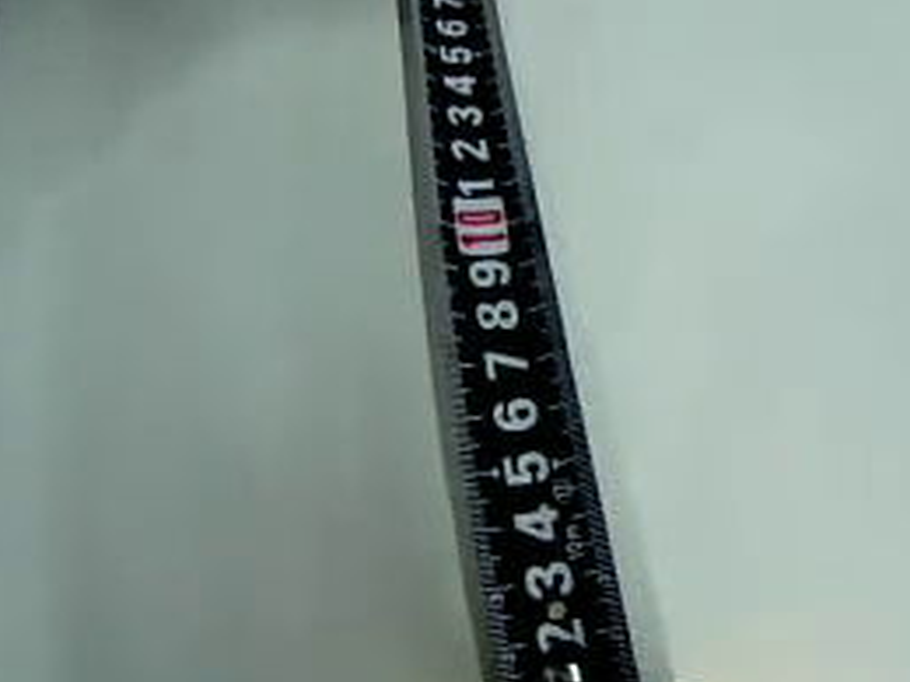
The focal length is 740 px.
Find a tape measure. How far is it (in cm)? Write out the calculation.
Position in the image: (530, 522)
Opposite edges: (437, 336), (557, 313)
Span in pixels = √((557 − 437)² + (336 − 313)²) = 122 px
Physical span ≈ 2.2 cm
Depth = focal length × physical span / span in pixels = 740 × 2.2 / 122 = 13.3 cm
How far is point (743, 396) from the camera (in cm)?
14.6
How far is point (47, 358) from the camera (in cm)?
15.3
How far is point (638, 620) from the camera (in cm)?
13.2
